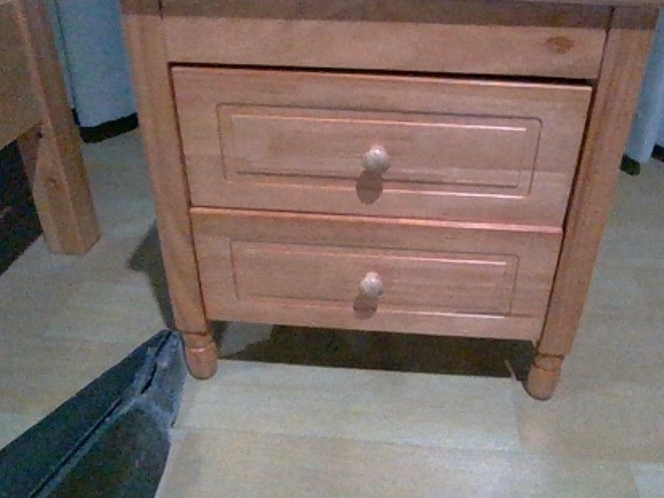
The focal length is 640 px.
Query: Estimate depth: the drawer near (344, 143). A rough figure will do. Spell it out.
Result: Fifty-eight centimetres.
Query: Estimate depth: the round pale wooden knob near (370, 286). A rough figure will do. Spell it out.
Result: Sixty-five centimetres.
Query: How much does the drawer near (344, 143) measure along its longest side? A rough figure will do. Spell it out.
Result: Thirty-six centimetres.
